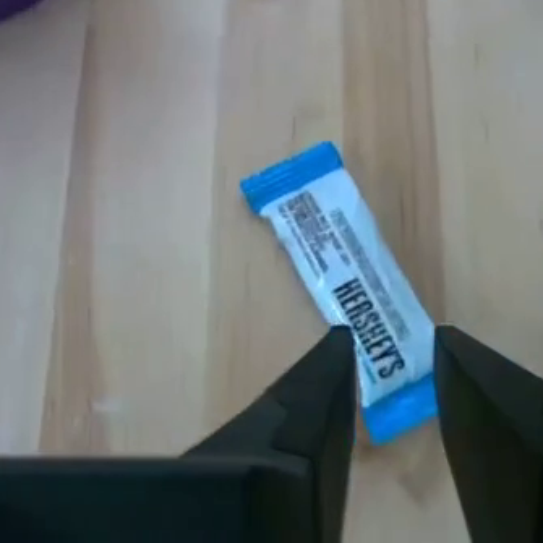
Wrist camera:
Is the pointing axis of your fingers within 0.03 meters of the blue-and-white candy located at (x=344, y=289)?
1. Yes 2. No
1
